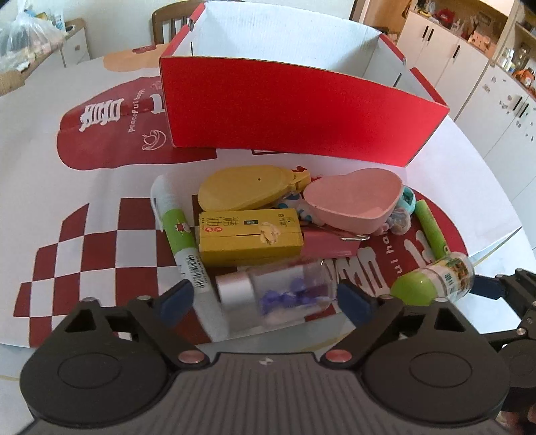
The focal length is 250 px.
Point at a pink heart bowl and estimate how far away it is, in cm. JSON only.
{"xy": [354, 200], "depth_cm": 16.4}
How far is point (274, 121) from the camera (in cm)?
21.6
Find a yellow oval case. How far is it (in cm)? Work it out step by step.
Pixel: (244, 187)
Opposite edges: (198, 192), (309, 182)
Apparent size = √((309 - 198)² + (192 - 182)²) = 111 px
Physical size ≈ 8.9 cm
Distance from the camera = focal length · physical size / apparent size = 250 · 8.9 / 111 = 20.0 cm
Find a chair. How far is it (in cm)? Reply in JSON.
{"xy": [158, 28], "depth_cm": 72.1}
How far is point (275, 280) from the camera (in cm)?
16.1
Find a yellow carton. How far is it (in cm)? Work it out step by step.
Pixel: (249, 234)
Opposite edges: (199, 239), (302, 236)
Apparent size = √((302 - 199)² + (239 - 236)²) = 103 px
Physical size ≈ 7.0 cm
Distance from the camera = focal length · physical size / apparent size = 250 · 7.0 / 103 = 17.0 cm
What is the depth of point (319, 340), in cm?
16.3
